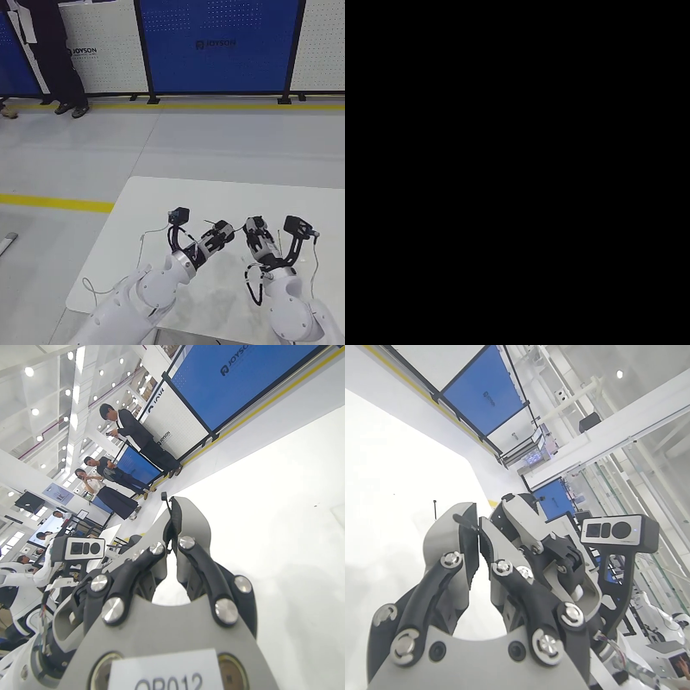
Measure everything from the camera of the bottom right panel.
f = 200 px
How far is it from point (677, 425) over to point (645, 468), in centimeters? They're about 91.9 centimeters apart.
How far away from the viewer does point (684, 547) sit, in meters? Looks like 4.292 meters.
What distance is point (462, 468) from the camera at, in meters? Close to 0.603 meters.
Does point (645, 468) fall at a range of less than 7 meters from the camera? Yep.
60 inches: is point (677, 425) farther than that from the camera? Yep.
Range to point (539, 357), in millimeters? Around 3971 millimeters.
